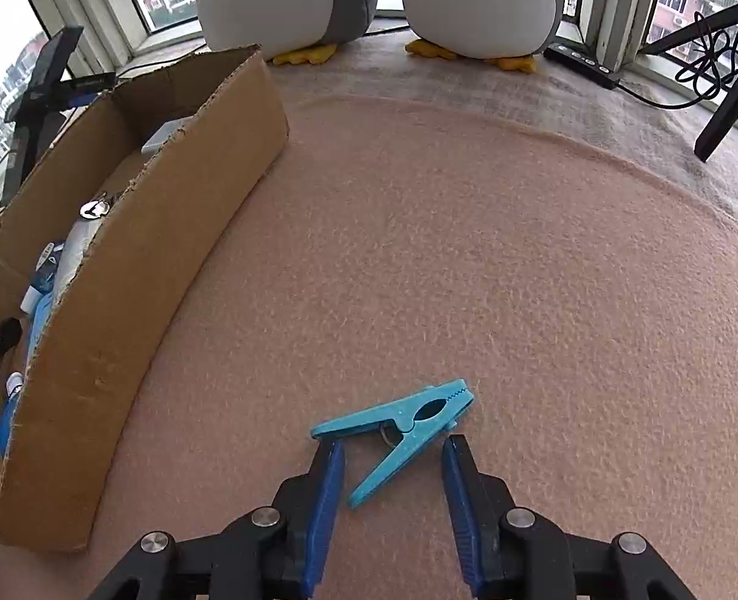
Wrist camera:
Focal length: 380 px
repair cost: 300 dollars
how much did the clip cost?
can't tell from the photo
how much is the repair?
300 dollars
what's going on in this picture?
a gripper with two black and blue fingers is poised around a teal clip on a pinkish-brown fuzzy cloth, with an open box of odds and ends to the left and two plush-looking figures by the windows.
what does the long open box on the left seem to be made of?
cardboard
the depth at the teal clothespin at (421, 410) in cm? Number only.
12
